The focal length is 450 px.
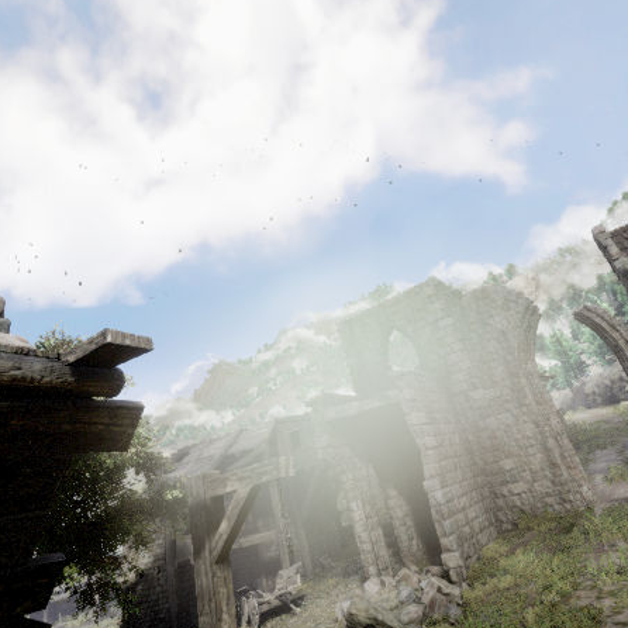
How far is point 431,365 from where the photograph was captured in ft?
70.5

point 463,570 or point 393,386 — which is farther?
point 393,386

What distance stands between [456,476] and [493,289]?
8392 millimetres

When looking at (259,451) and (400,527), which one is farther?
(259,451)

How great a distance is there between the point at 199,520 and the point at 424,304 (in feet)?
59.9

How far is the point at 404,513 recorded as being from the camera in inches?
777

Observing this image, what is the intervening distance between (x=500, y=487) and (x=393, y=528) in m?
4.58

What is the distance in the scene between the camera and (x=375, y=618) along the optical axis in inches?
493

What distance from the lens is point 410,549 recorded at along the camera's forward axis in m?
18.9

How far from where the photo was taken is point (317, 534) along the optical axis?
1104 inches

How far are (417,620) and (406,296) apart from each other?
13.4m

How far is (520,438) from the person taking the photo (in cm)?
1934

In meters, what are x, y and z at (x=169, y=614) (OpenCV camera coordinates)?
(-6.72, 13.76, 22.46)

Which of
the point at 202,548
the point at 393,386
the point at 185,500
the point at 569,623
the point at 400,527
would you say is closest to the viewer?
the point at 202,548

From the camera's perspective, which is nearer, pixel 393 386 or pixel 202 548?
pixel 202 548

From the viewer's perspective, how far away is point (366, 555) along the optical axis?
1674 cm

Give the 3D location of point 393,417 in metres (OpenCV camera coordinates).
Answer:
(3.61, 4.59, 21.35)

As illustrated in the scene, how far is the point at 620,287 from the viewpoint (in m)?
62.7

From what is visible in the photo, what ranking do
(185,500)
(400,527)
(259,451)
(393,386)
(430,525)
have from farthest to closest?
1. (259,451)
2. (393,386)
3. (430,525)
4. (400,527)
5. (185,500)

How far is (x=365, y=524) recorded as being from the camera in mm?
17079

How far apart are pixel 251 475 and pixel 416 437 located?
12.7 m

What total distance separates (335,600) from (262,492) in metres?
10.4

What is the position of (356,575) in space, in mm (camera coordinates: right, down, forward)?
(1845, 11222, 21167)
